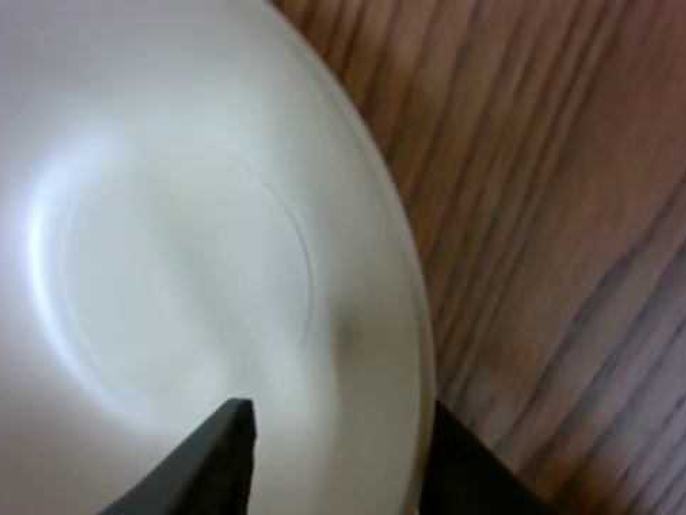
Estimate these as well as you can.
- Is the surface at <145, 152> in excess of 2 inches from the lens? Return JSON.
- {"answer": true}
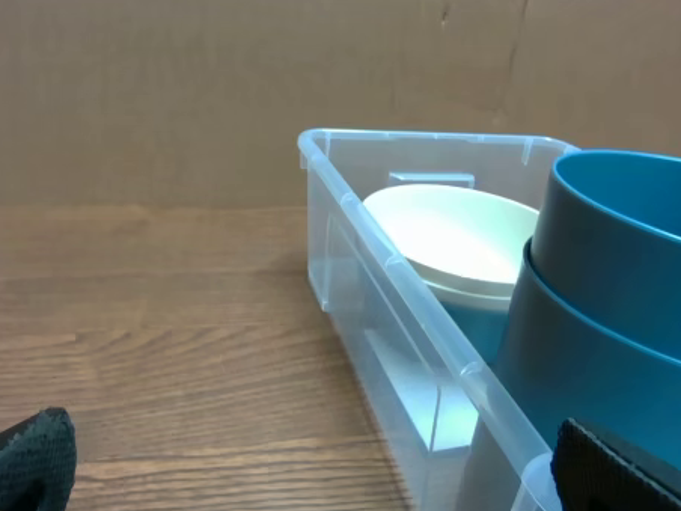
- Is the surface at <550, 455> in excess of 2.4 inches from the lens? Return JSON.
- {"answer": true}
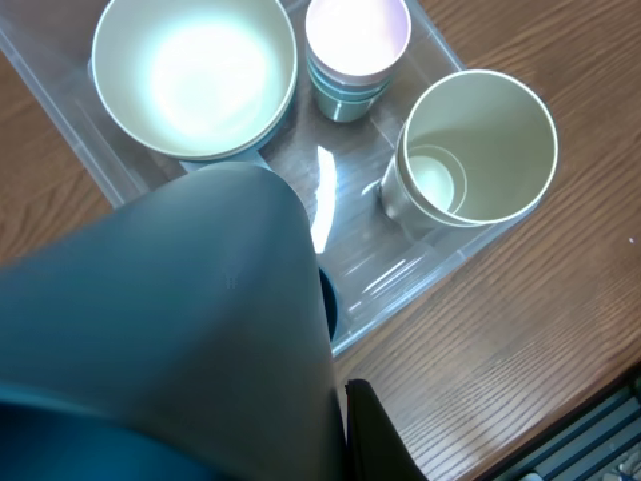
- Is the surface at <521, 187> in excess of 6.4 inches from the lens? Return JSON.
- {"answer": true}
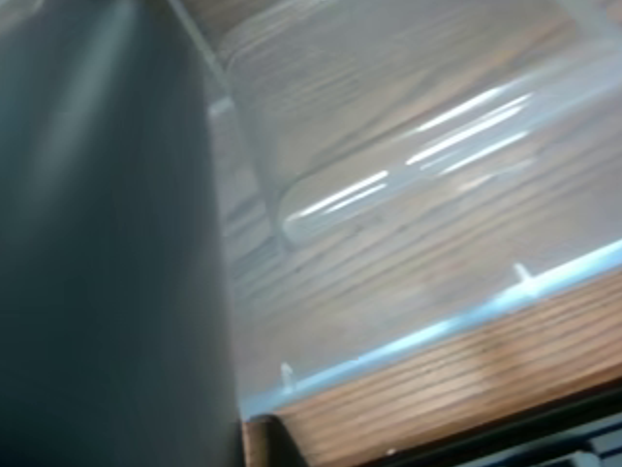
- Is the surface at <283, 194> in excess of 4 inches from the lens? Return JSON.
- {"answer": true}
